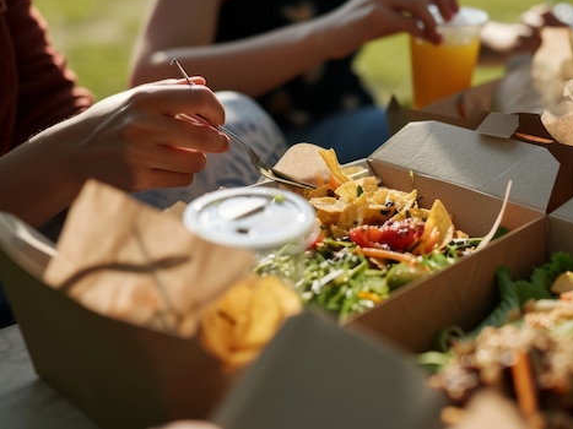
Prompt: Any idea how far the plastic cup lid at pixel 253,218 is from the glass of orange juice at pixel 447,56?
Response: 45.9 cm or so.

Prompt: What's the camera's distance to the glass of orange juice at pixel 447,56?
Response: I'd say 106.5 cm.

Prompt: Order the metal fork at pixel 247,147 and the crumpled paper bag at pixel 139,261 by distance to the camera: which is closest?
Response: That's the crumpled paper bag.

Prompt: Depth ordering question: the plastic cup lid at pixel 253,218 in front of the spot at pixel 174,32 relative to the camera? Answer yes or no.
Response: yes

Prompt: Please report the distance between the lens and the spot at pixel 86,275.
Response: The depth is 59.9 cm.

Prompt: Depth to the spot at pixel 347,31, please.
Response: Around 104.4 cm.

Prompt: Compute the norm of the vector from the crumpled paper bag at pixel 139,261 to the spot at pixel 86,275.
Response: Approximately 3.1 cm.

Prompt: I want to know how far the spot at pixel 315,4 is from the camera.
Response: Roughly 128.8 cm.

